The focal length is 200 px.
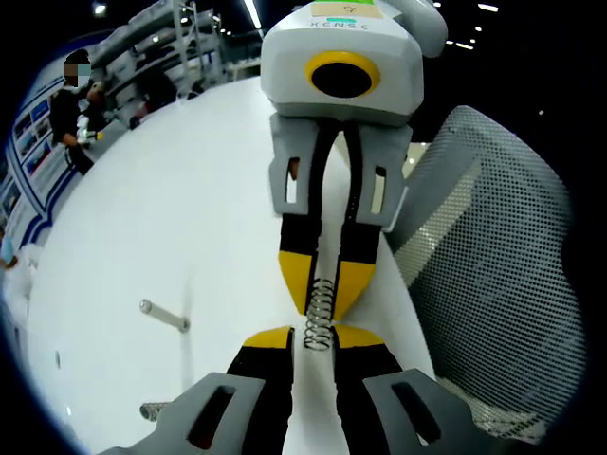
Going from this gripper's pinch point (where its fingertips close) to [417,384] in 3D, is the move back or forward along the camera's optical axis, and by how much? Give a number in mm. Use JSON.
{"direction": "back", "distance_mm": 72}

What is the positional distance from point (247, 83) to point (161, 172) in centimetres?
92.3

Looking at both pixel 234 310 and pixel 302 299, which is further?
pixel 234 310

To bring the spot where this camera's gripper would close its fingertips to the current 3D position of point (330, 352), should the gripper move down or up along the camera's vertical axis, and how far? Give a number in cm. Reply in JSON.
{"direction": "down", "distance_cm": 3.8}

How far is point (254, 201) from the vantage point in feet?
0.819

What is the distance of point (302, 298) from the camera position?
0.124 metres

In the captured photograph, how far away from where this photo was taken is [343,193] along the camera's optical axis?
0.249m

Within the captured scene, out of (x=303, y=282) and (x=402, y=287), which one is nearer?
(x=303, y=282)

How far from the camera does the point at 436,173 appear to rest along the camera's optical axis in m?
0.156

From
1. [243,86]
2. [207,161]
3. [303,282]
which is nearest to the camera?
[303,282]

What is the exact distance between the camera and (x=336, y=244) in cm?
20.4

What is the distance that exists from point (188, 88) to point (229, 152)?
1081 mm

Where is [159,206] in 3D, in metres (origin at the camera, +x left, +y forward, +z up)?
(0.241, 0.263, 0.043)

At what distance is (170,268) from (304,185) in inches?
7.51

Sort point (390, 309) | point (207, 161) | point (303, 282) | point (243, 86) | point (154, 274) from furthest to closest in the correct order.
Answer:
point (243, 86)
point (207, 161)
point (154, 274)
point (390, 309)
point (303, 282)

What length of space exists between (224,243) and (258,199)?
0.241 ft

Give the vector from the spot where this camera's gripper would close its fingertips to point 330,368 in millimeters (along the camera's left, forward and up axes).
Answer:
(-15, 16, -49)

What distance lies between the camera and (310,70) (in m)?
0.056

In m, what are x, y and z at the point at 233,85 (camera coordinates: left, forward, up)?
(0.447, 0.925, 0.891)

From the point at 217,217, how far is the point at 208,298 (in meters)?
0.106

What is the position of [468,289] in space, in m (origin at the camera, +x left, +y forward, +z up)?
(-0.148, 0.136, -0.053)

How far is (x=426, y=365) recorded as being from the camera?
0.121 metres

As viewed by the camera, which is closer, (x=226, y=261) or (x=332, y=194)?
(x=226, y=261)

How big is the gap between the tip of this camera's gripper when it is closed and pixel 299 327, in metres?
0.046

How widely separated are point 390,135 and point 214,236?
205mm

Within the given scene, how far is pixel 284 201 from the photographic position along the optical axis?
11.5 centimetres

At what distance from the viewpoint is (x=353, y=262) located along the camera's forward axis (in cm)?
11.2
